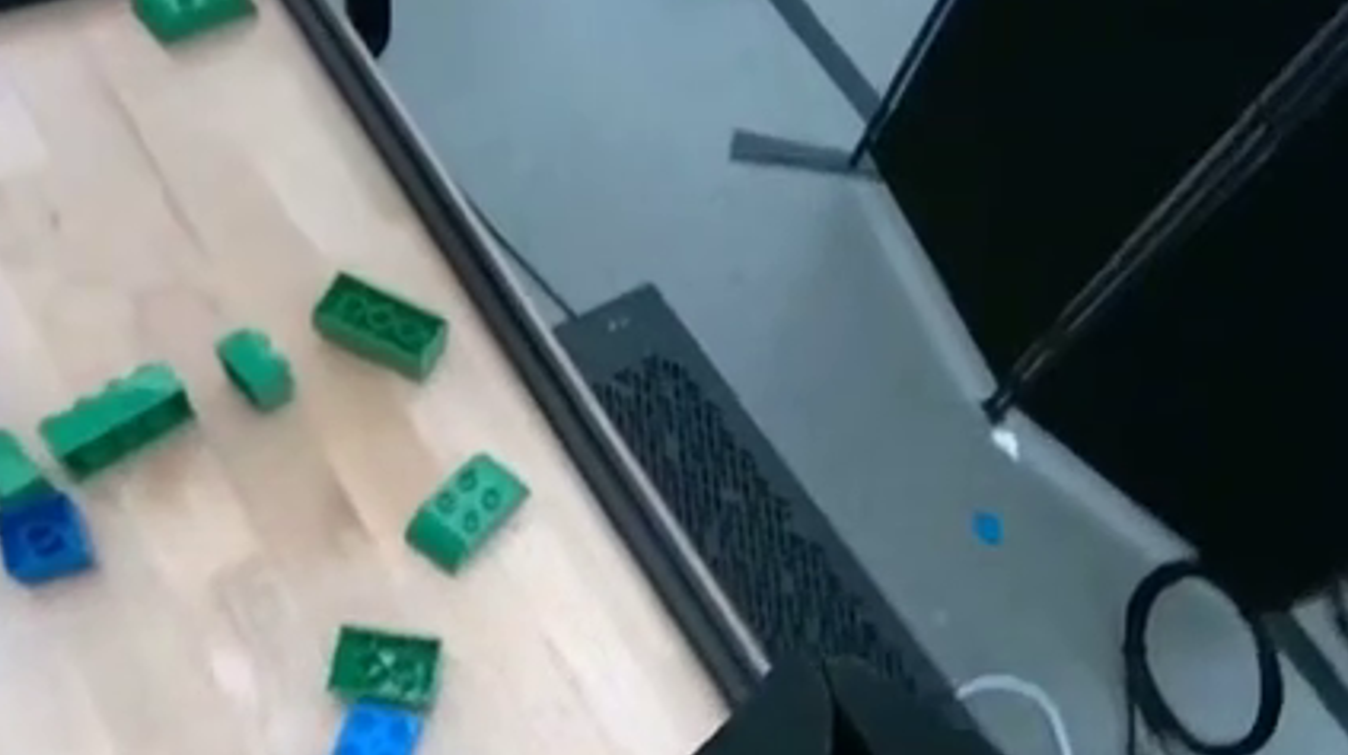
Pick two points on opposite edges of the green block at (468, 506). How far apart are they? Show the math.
Actual size ~ 5.8 cm
Edge pixels: (423, 552), (504, 471)
Size in the image = sqrt((504 - 423)**2 + (552 - 471)**2) = 115 px
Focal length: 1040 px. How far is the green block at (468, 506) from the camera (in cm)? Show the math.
Distance = focal length * actual size / size in the image = 1040 * 5.8 / 115 = 52.5 cm
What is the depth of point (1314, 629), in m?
1.729
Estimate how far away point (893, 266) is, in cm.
182.4
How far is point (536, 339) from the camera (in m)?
0.577
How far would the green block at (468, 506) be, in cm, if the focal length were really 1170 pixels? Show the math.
Distance = focal length * actual size / size in the image = 1170 * 5.8 / 115 = 59.0 cm
